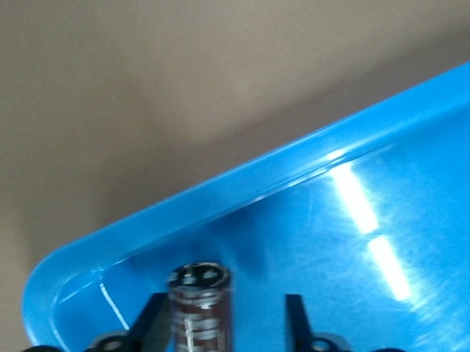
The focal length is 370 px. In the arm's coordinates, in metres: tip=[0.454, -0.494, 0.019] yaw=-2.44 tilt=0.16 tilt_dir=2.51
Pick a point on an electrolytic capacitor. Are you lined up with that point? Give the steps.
Electrolytic capacitor: at (200, 329)
Going straight down, the gripper lands at: (225, 326)
Error right in the image ≈ -0.009 m
Error up in the image ≈ 0.011 m
Image right, in the arm's axes = (cos(yaw), sin(yaw)) = (cos(-2.44), sin(-2.44)) = (-0.764, -0.645)
Image up, in the arm's axes = (-sin(yaw), cos(yaw)) = (0.645, -0.764)
Move = error right * image right + error up * image up = -0.009 * (-0.764, -0.645) + 0.011 * (0.645, -0.764) = (0.014, -0.003) m
New position = tip + move = (0.454, -0.494) + (0.014, -0.003) = (0.468, -0.497) m
Length of the move = sqrt(0.014^2 + (-0.003)^2) = 0.014 m
Lined up (within 0.02 m)? 0.014 < 0.02, so yes
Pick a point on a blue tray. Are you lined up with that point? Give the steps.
Blue tray: at (342, 143)
Going straight down, the gripper lands at: (225, 326)
Error right in the image ≈ 0.046 m
Error up in the image ≈ 0.082 m
Image right, in the arm's axes = (cos(yaw), sin(yaw)) = (cos(-2.44), sin(-2.44)) = (-0.764, -0.645)
Image up, in the arm's axes = (-sin(yaw), cos(yaw)) = (0.645, -0.764)
Move = error right * image right + error up * image up = 0.046 * (-0.764, -0.645) + 0.082 * (0.645, -0.764) = (0.018, -0.092) m
New position = tip + move = (0.454, -0.494) + (0.018, -0.092) = (0.472, -0.586) m
Length of the move = sqrt(0.018^2 + (-0.092)^2) = 0.094 m
Lined up (within 0.02 m)? 0.094 >= 0.02, so no
